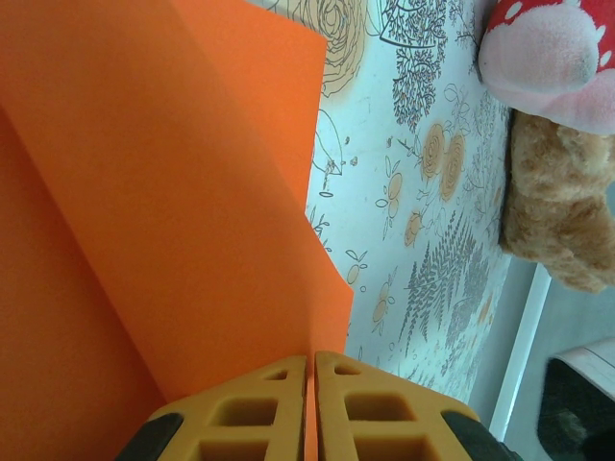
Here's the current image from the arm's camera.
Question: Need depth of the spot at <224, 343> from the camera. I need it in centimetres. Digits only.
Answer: 7.9

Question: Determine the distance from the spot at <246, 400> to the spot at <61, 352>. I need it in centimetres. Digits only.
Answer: 3.3

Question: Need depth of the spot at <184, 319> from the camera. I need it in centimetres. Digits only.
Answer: 7.3

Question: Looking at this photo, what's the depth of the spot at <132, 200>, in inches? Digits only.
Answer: 2.5

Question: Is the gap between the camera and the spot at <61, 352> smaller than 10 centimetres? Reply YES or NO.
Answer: YES

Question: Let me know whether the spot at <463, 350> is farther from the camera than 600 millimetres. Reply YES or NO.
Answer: NO

